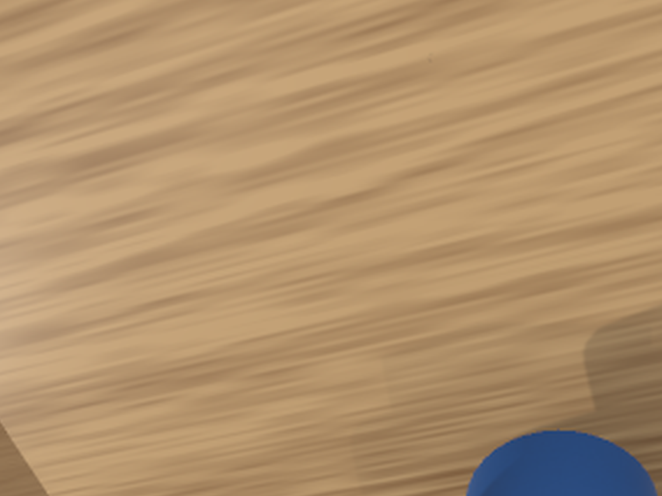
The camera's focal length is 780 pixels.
Does the gap between the lens and the surface at 360,436 exceed 8 centimetres? (Y/N) Y
What distance is the surface at 644,338 from the camera at? 9.6 centimetres
How far is the surface at 590,471 from me, looking through this camera? 9.5 centimetres
Straight-line distance, the surface at 75,199 to the surface at 590,471? 7.6 centimetres
From where this photo was taken, how far away is the surface at 75,199? 11.2 centimetres
Tell me the distance between the surface at 360,436 and the surface at 532,490. 3.0 centimetres
